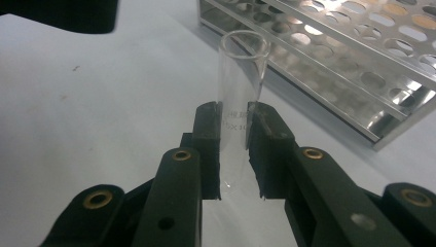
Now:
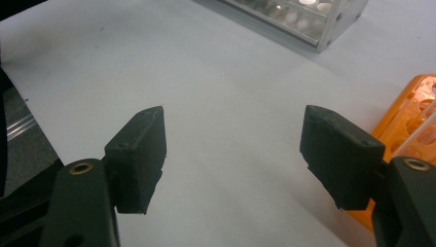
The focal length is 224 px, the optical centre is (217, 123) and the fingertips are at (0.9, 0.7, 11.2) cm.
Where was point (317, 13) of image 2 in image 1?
[398, 111]
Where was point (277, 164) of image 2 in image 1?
out of view
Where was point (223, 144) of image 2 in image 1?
out of view
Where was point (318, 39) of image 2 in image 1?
[381, 136]
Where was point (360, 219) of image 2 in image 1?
out of view
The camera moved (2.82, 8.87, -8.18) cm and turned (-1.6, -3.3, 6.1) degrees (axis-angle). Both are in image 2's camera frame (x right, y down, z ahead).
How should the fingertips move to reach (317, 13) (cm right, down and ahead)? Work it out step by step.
Match in image 1: (398, 111)
Lens distortion: small
With the camera's turn undone = (398, 111) rotated by (1.6, 3.3, -6.1) degrees = (418, 83)
Disparity in x = 418 - 317 = 101 px
Pixels from centre = 418 - 217 = 201 px
Depth = (focal length × move right - pixels from centre × move ahead) / disparity = (224 × 2.82 - 201 × (-8.18)) / 101 = (631.68 - (-1644.18)) / 101 = 2275.86 / 101 = 22.5 cm
Right of the camera = (x - centre x) × depth / focal length = (317 - 217) × 22.5 / 224 = 10.0 cm
Down from the camera = (y - centre y) × depth / focal length = (13 - 123) × 22.5 / 224 = -11.0 cm
From the fingertips = (right, down, depth) - fingertips = (10.0, -11.0, 22.5) - (0.9, 0.7, 11.2) = (9.1, -11.7, 11.3) cm
Between the fingers? no
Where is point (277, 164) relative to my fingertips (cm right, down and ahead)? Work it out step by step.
Match in image 1: out of view, so can't triangulate
Estimated depth ≈ 19.1 cm
Right of the camera = (x - centre x) × depth / focal length = (277 - 217) × 19.1 / 224 = 5.1 cm
Down from the camera = (y - centre y) × depth / focal length = (164 - 123) × 19.1 / 224 = 3.5 cm
From the fingertips = (right, down, depth) - fingertips = (5.1, 3.5, 19.1) - (0.9, 0.7, 11.2) = (4.2, 2.8, 7.9) cm
Between the fingers? no
